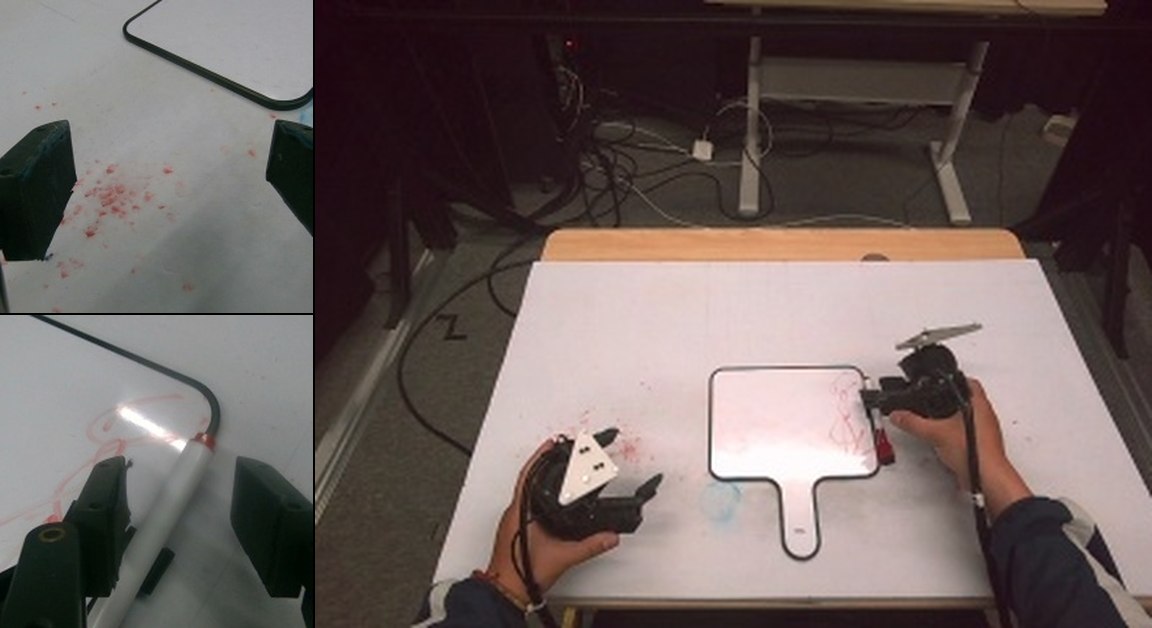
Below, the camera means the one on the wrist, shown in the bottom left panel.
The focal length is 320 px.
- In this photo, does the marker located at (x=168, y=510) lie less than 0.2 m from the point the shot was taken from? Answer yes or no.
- Yes.
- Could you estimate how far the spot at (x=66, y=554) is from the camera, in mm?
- I'd say 62 mm.
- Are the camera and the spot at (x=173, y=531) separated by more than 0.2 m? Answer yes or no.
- No.
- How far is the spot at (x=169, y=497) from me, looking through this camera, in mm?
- Somewhere near 116 mm.
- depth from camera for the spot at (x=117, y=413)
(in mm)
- 141 mm, roughly.
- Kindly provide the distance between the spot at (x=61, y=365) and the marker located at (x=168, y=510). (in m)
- It comes to 0.094 m.
